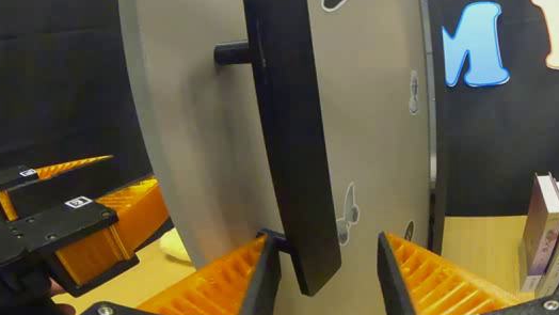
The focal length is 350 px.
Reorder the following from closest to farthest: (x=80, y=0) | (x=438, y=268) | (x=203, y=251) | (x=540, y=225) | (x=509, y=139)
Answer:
(x=438, y=268) → (x=203, y=251) → (x=540, y=225) → (x=80, y=0) → (x=509, y=139)

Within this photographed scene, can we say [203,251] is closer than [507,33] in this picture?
Yes

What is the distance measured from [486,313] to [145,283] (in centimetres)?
82.0

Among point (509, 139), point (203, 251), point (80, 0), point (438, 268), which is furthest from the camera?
point (509, 139)

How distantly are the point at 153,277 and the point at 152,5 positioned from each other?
80.9cm

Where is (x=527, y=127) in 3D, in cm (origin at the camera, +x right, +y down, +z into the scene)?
(65.5, -5.5, 73.7)

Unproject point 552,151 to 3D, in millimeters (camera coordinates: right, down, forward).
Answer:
(727, 27, 715)

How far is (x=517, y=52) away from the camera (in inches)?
28.03

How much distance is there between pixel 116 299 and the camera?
2.163 ft

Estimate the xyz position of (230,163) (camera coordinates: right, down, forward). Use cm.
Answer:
(-2.0, 0.3, 13.9)

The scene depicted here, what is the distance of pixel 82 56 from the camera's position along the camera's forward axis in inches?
27.08

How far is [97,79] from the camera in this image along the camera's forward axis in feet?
2.40

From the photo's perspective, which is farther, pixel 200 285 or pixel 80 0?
pixel 80 0

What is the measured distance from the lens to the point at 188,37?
112mm

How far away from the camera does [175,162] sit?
0.12 m

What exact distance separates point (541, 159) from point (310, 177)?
91.0cm

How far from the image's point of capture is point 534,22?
26.47 inches

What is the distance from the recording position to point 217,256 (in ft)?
0.45

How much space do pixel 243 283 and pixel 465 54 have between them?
2.972 ft

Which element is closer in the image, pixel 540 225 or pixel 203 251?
pixel 203 251

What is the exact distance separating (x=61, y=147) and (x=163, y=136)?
741mm

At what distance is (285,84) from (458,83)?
85.4cm

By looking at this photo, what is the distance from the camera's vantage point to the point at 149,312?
8.5 centimetres
